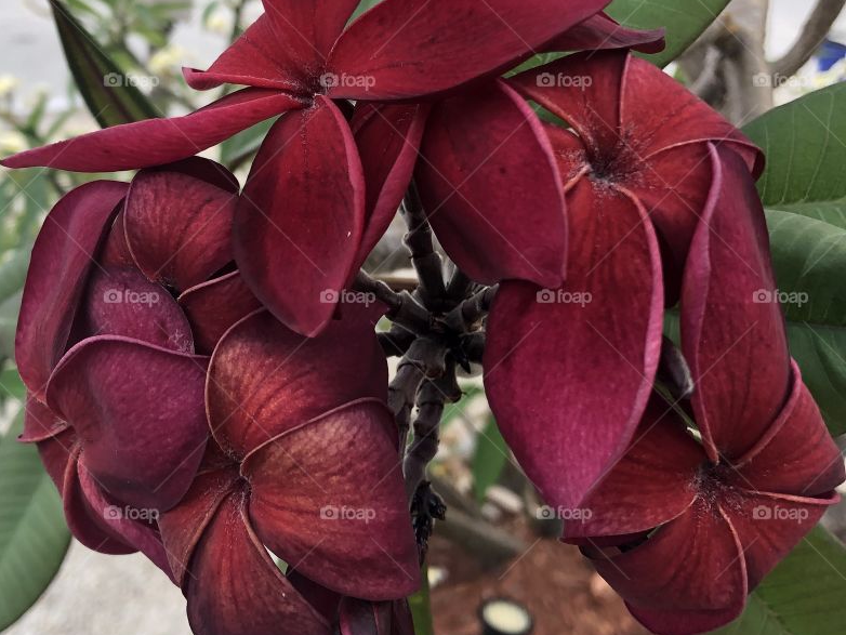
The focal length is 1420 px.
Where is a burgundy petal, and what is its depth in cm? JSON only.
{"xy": [579, 348], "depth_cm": 23.3}
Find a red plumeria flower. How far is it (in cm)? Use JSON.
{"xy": [334, 58], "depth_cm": 24.5}
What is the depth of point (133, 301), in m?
0.25
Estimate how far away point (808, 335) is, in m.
0.29
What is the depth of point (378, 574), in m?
0.24
